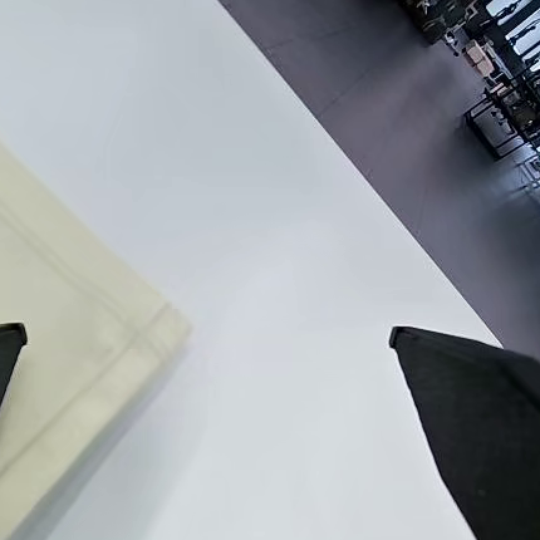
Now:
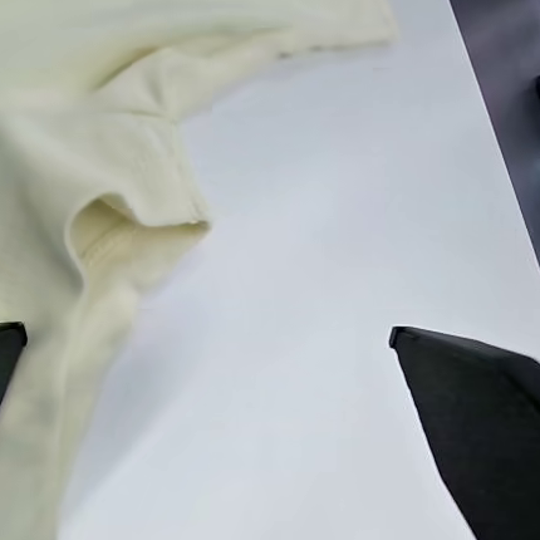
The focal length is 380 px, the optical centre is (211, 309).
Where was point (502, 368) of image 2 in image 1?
on the gripper
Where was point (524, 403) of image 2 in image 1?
on the gripper
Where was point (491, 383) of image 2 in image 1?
on the gripper
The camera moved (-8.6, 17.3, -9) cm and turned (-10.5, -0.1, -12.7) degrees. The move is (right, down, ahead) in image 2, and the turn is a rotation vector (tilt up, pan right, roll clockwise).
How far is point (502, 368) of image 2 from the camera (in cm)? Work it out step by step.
Same point in image 1: it moves with the camera, so can't triangulate
Estimated depth ≈ 6.1 cm
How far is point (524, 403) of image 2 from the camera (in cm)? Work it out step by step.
Same point in image 1: it moves with the camera, so can't triangulate
Estimated depth ≈ 5.7 cm
